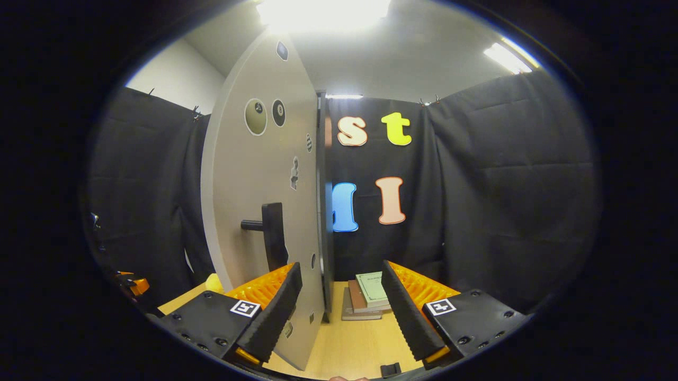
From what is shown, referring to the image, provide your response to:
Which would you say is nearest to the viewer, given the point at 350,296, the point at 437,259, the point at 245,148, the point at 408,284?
the point at 408,284

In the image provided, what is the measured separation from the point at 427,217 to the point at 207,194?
1014mm

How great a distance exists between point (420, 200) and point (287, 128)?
0.882m

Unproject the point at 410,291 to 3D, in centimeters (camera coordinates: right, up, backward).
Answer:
(4.9, -7.6, -9.3)

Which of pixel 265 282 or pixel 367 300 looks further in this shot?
pixel 367 300

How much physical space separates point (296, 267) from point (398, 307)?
9.7 cm

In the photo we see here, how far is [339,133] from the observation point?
95.8cm

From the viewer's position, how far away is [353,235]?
922mm

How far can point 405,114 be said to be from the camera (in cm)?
98.0

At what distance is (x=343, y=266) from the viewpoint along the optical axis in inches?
35.63

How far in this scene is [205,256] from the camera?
2.480 ft

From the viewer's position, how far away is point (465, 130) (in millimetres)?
674

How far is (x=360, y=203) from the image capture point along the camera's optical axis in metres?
0.936

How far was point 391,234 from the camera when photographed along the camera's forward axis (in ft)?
3.034

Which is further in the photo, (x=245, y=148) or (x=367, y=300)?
(x=367, y=300)

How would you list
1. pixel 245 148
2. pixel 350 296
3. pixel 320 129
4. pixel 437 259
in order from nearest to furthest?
pixel 245 148, pixel 320 129, pixel 350 296, pixel 437 259

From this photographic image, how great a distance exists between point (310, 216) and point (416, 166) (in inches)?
31.99

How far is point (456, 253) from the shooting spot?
72.0 cm

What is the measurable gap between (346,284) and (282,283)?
2.779 ft

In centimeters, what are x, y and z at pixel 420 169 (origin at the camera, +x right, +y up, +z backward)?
(48.7, 17.3, -93.8)

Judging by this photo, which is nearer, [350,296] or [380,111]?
[350,296]

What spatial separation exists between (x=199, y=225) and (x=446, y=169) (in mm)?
1540

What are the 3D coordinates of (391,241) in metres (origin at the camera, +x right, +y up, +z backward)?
(0.295, -0.306, -0.923)
